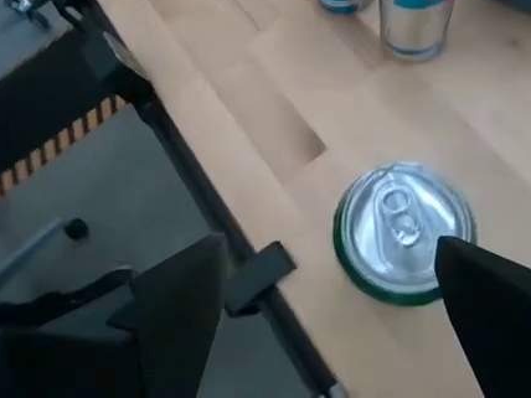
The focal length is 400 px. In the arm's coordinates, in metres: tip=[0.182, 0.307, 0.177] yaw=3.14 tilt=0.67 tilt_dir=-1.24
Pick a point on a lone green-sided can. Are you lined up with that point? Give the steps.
Lone green-sided can: pixel (405, 231)
Spot straight below the gripper: (357, 261)
Offset right in the image ≈ 0.020 m
Offset up in the image ≈ 0.012 m
Image right, in the arm's axes = (cos(yaw), sin(yaw)) = (cos(3.14), sin(3.14)) = (-1.000, 0.002)
Image up, in the arm's axes = (-sin(yaw), cos(yaw)) = (-0.002, -1.000)
Move = offset right · image right + offset up · image up = 0.020 · (-1.000, 0.002) + 0.012 · (-0.002, -1.000) = (-0.020, -0.012) m
Target = tip + move = (0.182, 0.307) + (-0.020, -0.012) = (0.162, 0.295) m
Length of the move = √((-0.020)² + (-0.012)²) = 0.023 m
Lined up (within 0.02 m)? 0.023 ≥ 0.02, so no
